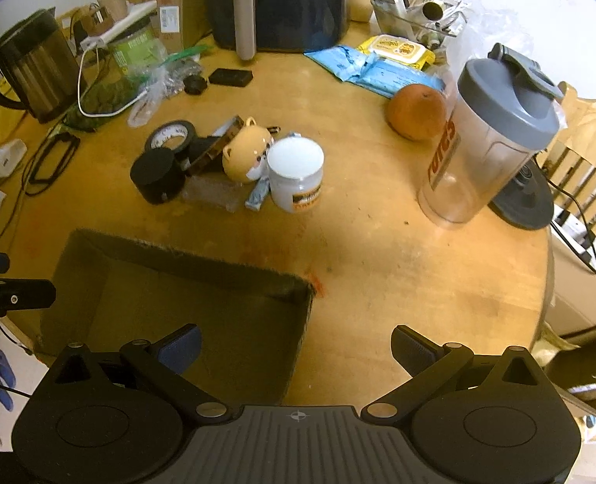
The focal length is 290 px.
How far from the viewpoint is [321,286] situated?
273 mm

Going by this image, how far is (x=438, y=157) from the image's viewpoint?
0.250 m

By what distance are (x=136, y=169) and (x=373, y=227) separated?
0.273m

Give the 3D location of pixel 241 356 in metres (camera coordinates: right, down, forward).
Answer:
(-0.051, 0.101, 0.240)

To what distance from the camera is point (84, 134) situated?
15.41 inches

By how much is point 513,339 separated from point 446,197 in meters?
0.175

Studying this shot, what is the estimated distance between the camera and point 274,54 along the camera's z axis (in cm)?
46.1

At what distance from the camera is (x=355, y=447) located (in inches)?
1.73

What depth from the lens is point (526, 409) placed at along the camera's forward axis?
0.044 m

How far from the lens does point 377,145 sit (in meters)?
0.352

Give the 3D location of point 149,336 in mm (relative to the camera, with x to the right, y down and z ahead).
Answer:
(-145, 90, 246)

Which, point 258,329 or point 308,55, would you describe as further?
point 308,55

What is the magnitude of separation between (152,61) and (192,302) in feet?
1.601

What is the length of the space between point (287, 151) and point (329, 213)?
81 millimetres

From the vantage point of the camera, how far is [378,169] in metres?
0.334

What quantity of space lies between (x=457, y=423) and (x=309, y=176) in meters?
0.233

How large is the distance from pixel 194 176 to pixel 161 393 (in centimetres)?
29.3

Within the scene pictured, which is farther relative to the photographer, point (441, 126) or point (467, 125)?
point (441, 126)

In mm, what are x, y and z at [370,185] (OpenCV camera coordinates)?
(83, -65, 323)

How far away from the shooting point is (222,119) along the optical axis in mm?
378

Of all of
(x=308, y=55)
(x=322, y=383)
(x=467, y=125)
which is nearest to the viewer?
(x=467, y=125)

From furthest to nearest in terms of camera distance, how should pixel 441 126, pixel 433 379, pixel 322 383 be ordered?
1. pixel 441 126
2. pixel 322 383
3. pixel 433 379

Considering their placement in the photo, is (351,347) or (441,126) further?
(441,126)
